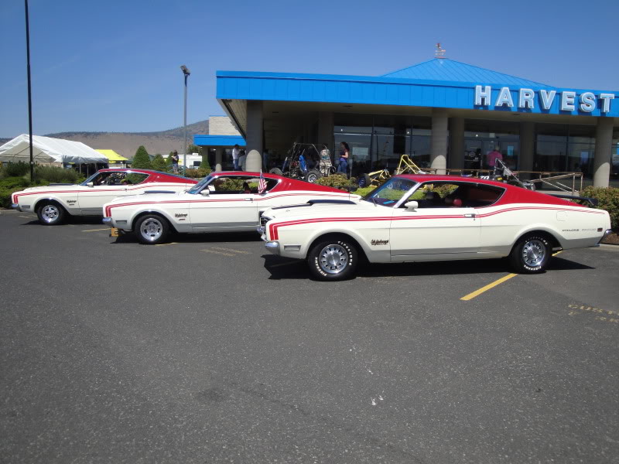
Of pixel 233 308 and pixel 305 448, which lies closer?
pixel 305 448

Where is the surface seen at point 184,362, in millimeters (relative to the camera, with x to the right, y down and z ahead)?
(-1033, 1077, 4285)

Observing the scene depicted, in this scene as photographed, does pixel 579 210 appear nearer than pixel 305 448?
No

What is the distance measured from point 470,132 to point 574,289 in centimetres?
2133

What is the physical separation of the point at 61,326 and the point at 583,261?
8.36 metres

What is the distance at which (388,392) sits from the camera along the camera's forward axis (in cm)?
378

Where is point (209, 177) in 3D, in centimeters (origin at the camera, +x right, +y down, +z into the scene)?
(-211, -115, 1090)

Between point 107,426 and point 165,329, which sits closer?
point 107,426

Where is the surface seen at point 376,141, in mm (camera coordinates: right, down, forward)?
(3249, -4414, 25172)

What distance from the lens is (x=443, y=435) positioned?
3.22 m

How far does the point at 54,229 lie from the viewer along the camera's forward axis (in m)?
12.8

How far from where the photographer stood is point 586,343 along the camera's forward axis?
4906 mm

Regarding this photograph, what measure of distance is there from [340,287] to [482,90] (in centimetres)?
1594

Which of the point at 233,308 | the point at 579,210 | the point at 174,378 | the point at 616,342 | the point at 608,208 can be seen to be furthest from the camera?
the point at 608,208

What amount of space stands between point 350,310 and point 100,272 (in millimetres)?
4023

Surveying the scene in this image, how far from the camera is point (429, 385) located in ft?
12.9

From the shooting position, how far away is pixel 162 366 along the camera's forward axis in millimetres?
4199

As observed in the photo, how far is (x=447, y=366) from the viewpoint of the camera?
4305 millimetres

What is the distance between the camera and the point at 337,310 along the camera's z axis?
588 centimetres

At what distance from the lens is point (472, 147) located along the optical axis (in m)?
27.1

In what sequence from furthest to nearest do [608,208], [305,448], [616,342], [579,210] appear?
1. [608,208]
2. [579,210]
3. [616,342]
4. [305,448]

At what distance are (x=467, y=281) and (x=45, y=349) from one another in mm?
5383

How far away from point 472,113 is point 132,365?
22823mm
